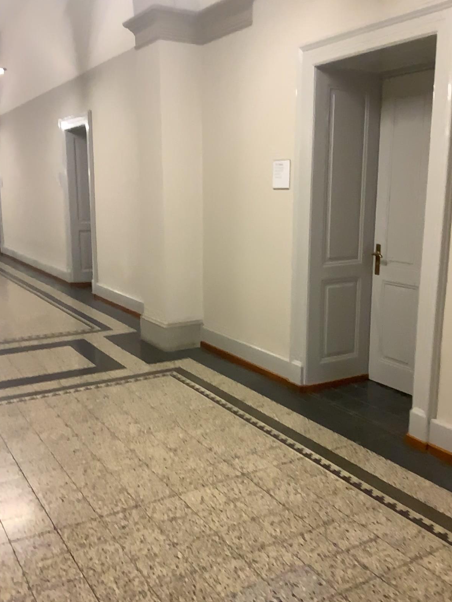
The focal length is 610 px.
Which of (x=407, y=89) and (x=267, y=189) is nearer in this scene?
(x=407, y=89)

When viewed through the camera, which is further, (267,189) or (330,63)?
(267,189)

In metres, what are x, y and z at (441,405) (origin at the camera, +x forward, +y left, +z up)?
(3.47, -1.24, -0.60)

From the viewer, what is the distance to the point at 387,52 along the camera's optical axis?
12.3 ft

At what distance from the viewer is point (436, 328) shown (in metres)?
3.44

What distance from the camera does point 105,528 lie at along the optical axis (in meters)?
2.72

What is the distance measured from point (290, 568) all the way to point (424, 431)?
4.81 ft

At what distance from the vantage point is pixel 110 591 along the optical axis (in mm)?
2300

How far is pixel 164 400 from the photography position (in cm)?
441

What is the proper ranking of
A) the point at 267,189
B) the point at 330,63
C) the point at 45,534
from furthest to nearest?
the point at 267,189
the point at 330,63
the point at 45,534

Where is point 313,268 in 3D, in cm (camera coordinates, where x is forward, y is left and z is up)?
(447, -64, 24)

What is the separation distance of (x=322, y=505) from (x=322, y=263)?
205 cm

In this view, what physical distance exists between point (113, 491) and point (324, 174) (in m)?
2.65

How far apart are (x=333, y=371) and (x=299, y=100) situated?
80.0 inches

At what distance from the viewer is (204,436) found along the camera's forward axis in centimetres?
375

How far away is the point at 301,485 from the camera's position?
3117 mm

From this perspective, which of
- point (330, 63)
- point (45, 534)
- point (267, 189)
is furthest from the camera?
point (267, 189)

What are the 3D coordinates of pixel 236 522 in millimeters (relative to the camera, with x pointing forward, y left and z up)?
(2768, -47, -1013)

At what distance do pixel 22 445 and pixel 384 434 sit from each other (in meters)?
2.18

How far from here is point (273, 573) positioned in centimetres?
240

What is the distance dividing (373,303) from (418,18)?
2102 millimetres

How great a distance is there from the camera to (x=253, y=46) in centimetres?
490
